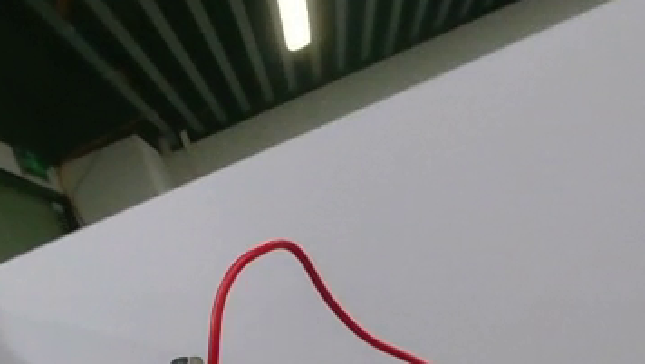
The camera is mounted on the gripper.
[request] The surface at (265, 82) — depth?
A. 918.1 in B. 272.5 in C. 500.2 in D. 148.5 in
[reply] D
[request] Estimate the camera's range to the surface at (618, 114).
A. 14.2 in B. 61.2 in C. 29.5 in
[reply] C
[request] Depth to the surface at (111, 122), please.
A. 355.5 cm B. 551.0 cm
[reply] A
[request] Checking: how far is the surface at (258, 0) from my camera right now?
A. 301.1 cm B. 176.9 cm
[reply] A
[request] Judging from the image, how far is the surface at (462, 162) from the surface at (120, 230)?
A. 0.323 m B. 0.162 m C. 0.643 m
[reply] A
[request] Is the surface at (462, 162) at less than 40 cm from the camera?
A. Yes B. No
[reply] B
